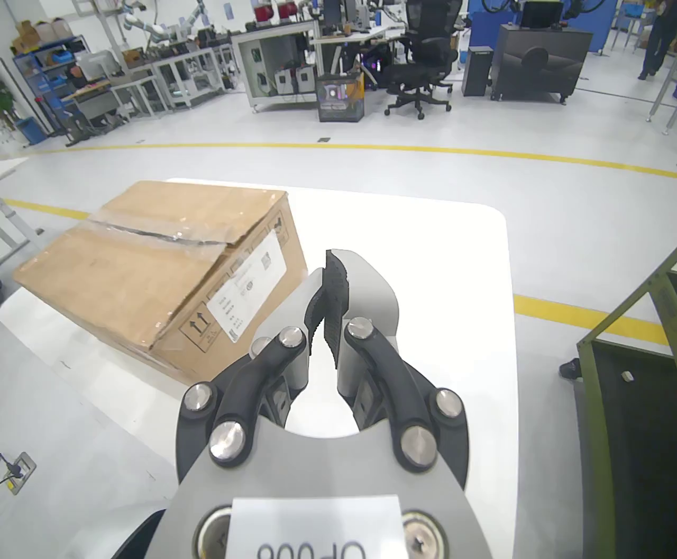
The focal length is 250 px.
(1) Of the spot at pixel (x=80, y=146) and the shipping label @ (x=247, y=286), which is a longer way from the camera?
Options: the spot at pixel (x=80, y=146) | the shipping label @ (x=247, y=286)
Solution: the spot at pixel (x=80, y=146)
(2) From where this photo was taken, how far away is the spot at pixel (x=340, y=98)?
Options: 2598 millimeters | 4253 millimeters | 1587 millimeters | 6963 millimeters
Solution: 2598 millimeters
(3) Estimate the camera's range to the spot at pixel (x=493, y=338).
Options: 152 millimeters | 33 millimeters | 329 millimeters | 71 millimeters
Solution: 329 millimeters
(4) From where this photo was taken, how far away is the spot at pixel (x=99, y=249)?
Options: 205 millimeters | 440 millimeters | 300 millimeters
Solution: 300 millimeters
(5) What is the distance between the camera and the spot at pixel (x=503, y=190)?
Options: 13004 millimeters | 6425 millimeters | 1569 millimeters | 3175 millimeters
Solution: 1569 millimeters
